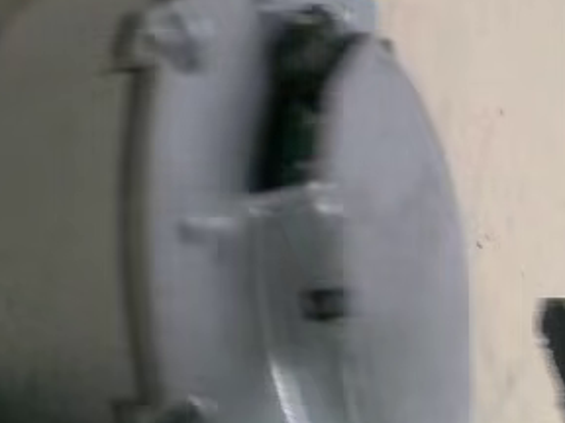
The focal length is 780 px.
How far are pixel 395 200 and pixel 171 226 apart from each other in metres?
0.035

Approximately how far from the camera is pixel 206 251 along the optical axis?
0.229ft

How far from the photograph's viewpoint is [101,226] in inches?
2.62

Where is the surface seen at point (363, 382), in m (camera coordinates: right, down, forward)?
(0.008, 0.017, 0.078)

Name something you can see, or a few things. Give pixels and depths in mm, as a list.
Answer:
- motor housing (201,286): 69 mm

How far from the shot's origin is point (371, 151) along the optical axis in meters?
0.089

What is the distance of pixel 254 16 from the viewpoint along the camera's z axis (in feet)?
0.281

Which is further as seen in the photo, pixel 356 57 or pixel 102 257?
pixel 356 57

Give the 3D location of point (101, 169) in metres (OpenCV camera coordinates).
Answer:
(-0.016, -0.004, 0.068)

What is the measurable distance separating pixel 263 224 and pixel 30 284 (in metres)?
0.022

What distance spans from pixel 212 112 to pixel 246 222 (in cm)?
1.1

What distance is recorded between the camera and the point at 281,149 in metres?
0.081

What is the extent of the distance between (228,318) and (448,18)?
185mm

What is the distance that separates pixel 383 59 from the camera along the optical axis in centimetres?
9.8

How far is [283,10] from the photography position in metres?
0.092

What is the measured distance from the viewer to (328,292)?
7.5 cm

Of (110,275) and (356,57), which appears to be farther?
(356,57)
